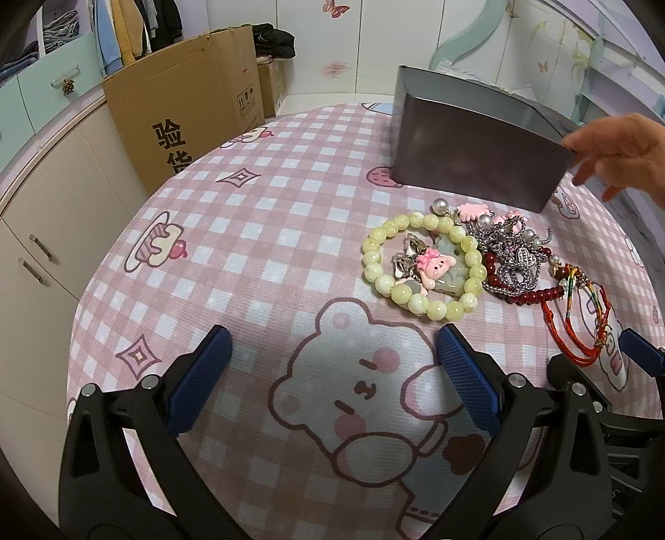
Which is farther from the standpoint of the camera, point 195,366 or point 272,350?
point 272,350

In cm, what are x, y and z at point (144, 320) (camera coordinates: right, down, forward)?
(-10.6, 3.6, 11.1)

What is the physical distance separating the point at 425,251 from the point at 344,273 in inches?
1.76

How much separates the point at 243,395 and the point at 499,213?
0.202 m

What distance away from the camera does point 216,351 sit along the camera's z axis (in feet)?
0.305

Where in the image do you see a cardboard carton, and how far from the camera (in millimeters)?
(183, 104), 533 millimeters

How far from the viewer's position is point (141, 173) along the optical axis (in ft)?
2.320

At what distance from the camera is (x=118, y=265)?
0.133 meters

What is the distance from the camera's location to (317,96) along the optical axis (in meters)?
1.125

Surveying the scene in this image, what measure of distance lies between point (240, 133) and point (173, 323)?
71.0 centimetres

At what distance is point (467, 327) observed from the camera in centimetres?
11.4

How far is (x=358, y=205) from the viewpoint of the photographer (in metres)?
0.163

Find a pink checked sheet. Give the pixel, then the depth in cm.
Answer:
(266, 233), 14.9 cm

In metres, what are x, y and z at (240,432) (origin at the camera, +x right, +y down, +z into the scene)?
(-0.039, 0.074, 0.084)

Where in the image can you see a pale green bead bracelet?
(420, 266)

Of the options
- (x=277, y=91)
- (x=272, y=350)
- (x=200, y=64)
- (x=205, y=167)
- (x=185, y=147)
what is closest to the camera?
(x=272, y=350)

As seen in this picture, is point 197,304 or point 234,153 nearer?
point 197,304

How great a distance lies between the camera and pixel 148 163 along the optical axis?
2.215 ft

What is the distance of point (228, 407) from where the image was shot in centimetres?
9.0

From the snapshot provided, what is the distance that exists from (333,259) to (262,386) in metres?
0.074
